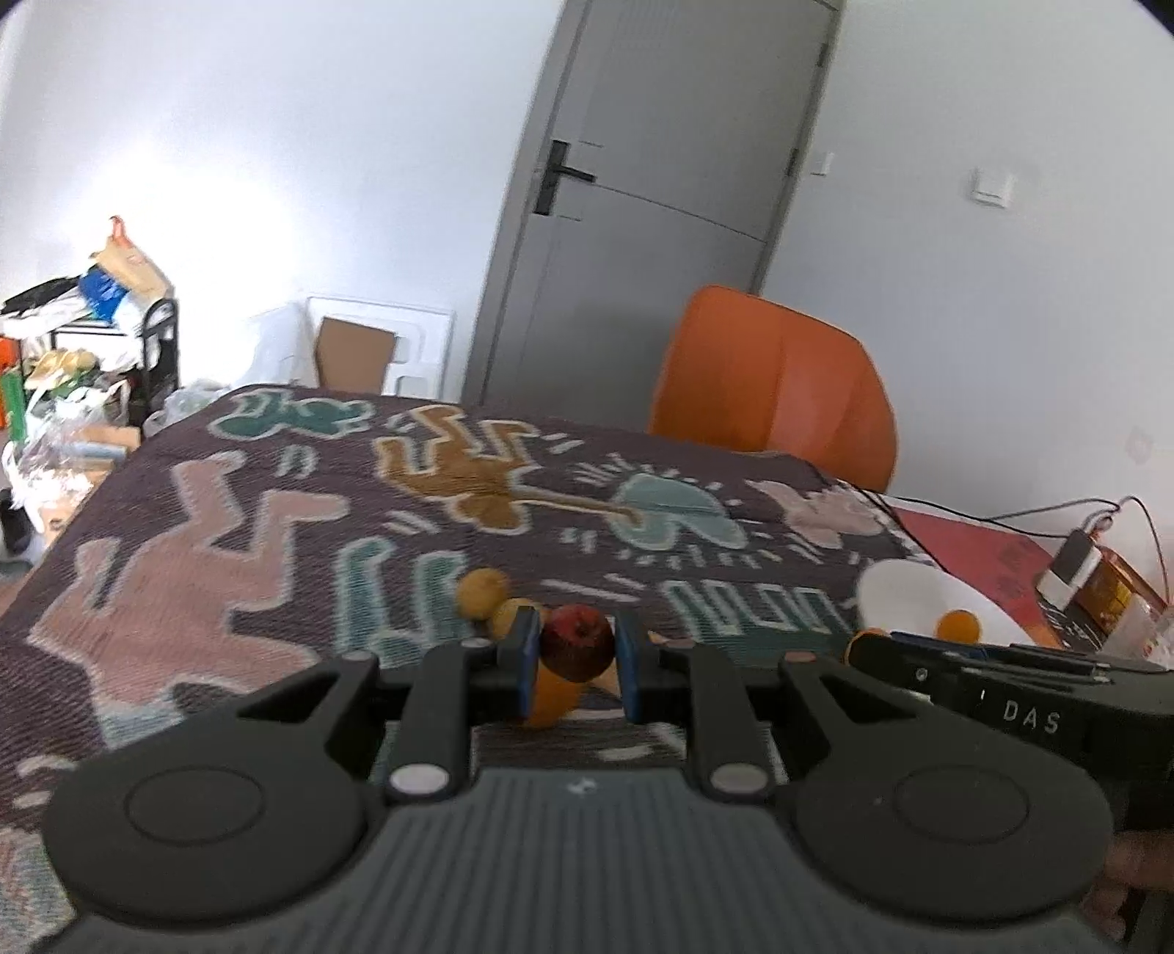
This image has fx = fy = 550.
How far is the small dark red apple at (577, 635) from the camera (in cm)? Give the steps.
True size ≈ 1.9 cm
Edges: (577, 604), (577, 682)
Apparent size = 682 − 604 = 78 px
Depth = focal length × true size ÷ apparent size = 550 × 1.9 ÷ 78 = 13.4 cm
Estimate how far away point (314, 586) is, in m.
0.256
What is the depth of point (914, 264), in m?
1.072
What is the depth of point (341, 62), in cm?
111.0
